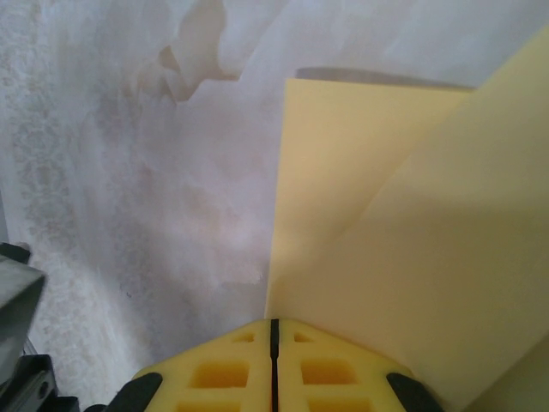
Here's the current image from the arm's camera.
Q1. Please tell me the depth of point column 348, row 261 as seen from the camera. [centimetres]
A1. 7.4

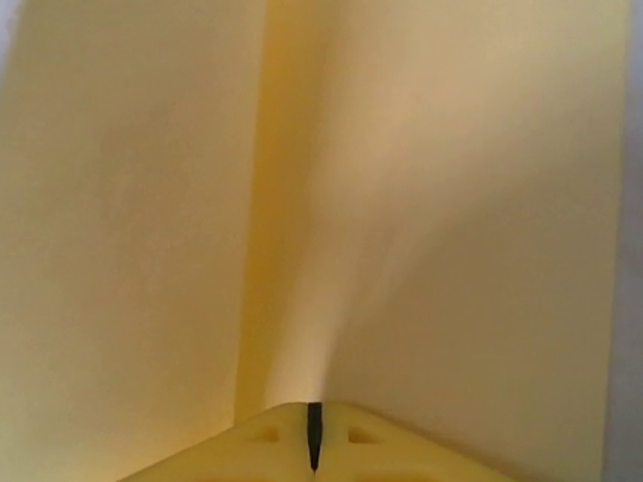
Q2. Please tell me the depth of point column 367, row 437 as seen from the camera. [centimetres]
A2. 8.1

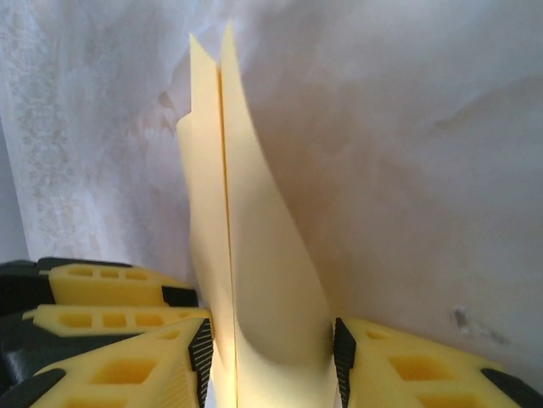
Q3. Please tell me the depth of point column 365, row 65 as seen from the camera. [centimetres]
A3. 8.2

